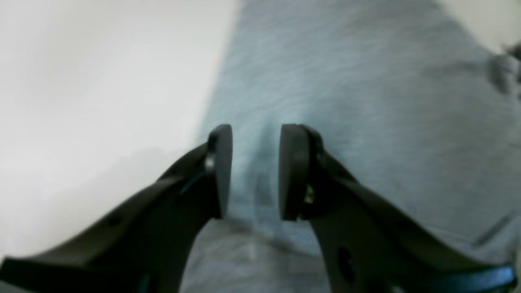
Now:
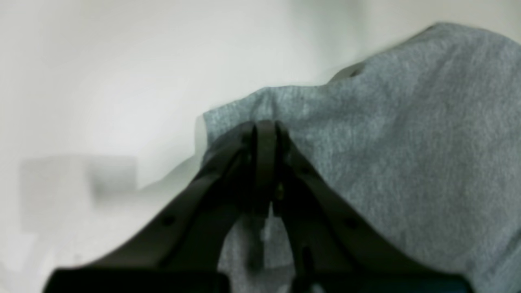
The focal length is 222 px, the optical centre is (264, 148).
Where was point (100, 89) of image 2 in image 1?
out of view
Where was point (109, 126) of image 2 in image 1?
out of view
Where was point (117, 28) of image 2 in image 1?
out of view
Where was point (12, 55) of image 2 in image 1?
out of view
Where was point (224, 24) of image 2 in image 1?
out of view
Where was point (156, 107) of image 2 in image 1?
out of view
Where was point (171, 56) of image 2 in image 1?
out of view
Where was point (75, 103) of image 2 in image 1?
out of view
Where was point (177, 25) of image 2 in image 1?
out of view
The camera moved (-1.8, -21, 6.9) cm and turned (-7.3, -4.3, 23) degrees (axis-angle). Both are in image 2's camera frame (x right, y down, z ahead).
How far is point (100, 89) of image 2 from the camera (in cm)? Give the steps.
Match in image 1: out of view, so can't triangulate
Depth ≈ 12.2 cm
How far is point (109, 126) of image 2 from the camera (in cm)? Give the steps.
Match in image 1: out of view, so can't triangulate
Depth ≈ 12.4 cm
